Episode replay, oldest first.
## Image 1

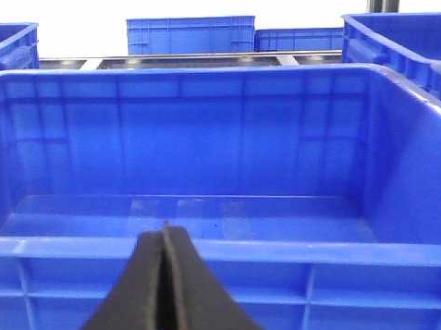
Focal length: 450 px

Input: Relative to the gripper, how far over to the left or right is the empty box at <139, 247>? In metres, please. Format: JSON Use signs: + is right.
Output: {"right_m": -0.006}
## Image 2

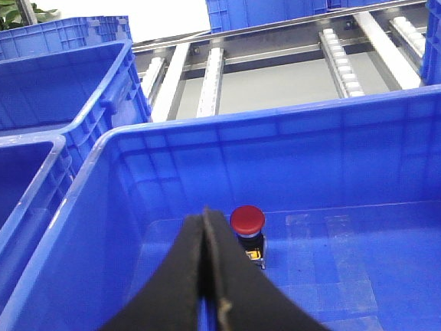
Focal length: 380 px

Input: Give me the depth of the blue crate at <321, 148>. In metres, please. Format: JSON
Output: {"answer_m": 0.443}
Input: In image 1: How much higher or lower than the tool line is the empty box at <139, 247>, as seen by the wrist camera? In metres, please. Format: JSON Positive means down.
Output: {"down_m": -0.013}
